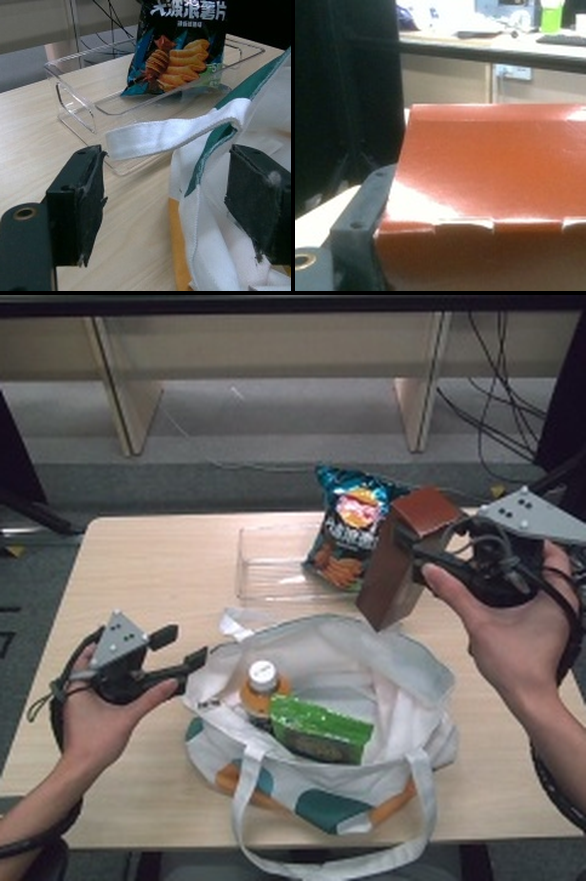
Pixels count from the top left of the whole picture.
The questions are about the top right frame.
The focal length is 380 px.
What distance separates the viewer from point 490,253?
0.227ft

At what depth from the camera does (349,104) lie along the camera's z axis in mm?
1561

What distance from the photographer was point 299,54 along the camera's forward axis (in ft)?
4.73

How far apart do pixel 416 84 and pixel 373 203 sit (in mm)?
1915

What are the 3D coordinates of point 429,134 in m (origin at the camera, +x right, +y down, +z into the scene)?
(-0.003, -0.003, 0.095)

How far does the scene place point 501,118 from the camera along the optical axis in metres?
0.10

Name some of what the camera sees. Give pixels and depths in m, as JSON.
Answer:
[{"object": "brown carton", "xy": [520, 241], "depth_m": 0.068}]

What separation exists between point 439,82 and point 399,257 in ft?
6.04

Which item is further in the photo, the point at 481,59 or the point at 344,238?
the point at 481,59

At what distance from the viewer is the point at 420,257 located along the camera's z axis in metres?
0.07

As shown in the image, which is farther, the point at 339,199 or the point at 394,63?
the point at 394,63

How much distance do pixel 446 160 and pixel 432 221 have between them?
0.02m

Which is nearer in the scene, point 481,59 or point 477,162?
point 477,162

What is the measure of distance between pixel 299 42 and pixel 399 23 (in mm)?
671

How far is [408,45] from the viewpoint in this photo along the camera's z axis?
1368mm

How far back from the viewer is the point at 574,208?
6.9 cm

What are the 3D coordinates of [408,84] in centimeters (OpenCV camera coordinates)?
(-16.1, -31.8, 200.4)

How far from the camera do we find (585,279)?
0.236 feet
